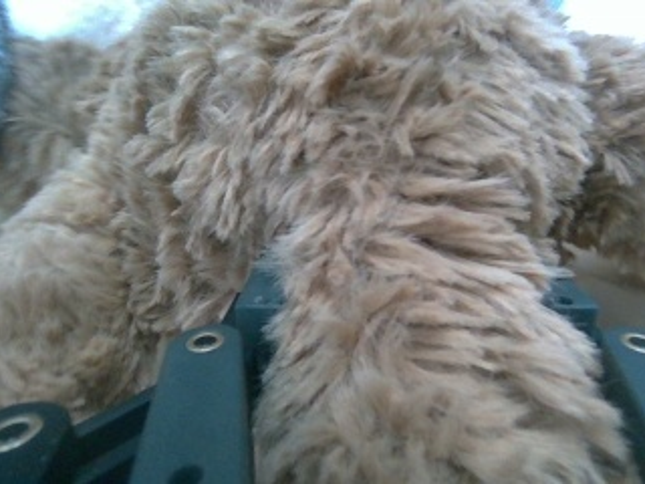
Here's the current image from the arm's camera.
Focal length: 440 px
Estimate the camera's range to point column 113, row 228. Answer in cm. Roughly is fine. Say it as you would aloud. eleven centimetres
Estimate the distance between the camera and point column 273, row 261. Answer in cm. Roughly is fine. Say it as you would aloud. eight centimetres
Estimate the camera's range to point column 444, row 95. Answer in cm. Roughly is fine. Say it as you would aloud. seven centimetres
What's the camera's distance to point column 512, row 144, in cm? Roughly is fine. Say it as you would aloud. seven centimetres
How much distance separates the camera from point column 565, row 386, in cm? Roughly is fine. Say it as you would aloud. six centimetres
Report the point-to-point distance between point column 512, row 144 and point column 273, row 261. Answer in cm. Roughly is fine. Say it as you would aloud. five centimetres
